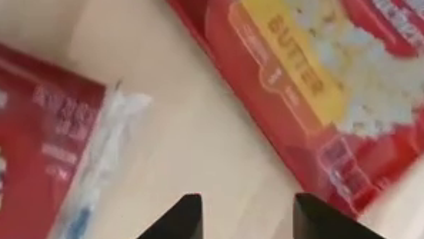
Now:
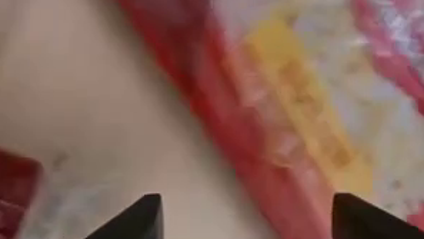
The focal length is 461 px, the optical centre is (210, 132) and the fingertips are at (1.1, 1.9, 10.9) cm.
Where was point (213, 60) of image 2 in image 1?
[218, 18]
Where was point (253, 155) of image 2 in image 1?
[249, 82]
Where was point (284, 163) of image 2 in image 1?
[273, 89]
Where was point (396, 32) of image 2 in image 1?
out of view
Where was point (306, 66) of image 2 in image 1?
[288, 19]
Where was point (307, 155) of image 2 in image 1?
[291, 83]
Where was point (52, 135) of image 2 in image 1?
[114, 67]
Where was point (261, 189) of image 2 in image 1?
[256, 106]
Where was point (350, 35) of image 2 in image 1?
out of view
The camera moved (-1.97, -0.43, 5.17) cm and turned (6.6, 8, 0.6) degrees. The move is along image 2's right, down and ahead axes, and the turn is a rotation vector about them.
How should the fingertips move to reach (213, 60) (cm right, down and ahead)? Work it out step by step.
Match in image 1: (218, 18)
Lens distortion: small
Corrected for the turn = (218, 18) rotated by (-6.6, -8, -0.6) degrees = (153, 73)
Disparity in x = 153 - 213 = -60 px
Pixels from centre = 153 - 210 = -57 px
Depth = (focal length * move right - pixels from centre * move ahead) / disparity = (461 * (-1.97) - (-57) * 5.17) / (-60) = (-908.17 - (-294.69)) / (-60) = -613.48 / (-60) = 10.2 cm
Right of the camera = (x - centre x) * depth / focal length = (213 - 210) * 10.2 / 461 = 0.1 cm
Down from the camera = (y - centre y) * depth / focal length = (60 - 132) * 10.2 / 461 = -1.6 cm
Offset = (right, down, depth) - fingertips = (0.1, -1.6, 10.2) - (1.1, 1.9, 10.9) = (-1.0, -3.5, -0.7) cm
Between the fingers? no
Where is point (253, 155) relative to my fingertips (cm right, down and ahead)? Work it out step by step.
Match in image 1: (249, 82)
Lens distortion: small
Corrected for the turn = (249, 82) rotated by (-6.6, -8, -0.6) degrees = (184, 135)
Disparity in x = 184 - 253 = -69 px
Pixels from centre = 184 - 210 = -26 px
Depth = (focal length * move right - pixels from centre * move ahead) / disparity = (461 * (-1.97) - (-26) * 5.17) / (-69) = (-908.17 - (-134.42)) / (-69) = -773.75 / (-69) = 11.2 cm
Right of the camera = (x - centre x) * depth / focal length = (253 - 210) * 11.2 / 461 = 1.0 cm
Down from the camera = (y - centre y) * depth / focal length = (155 - 132) * 11.2 / 461 = 0.6 cm
Offset = (right, down, depth) - fingertips = (1.0, 0.6, 11.2) - (1.1, 1.9, 10.9) = (-0.1, -1.3, 0.3) cm
Between the fingers? maybe
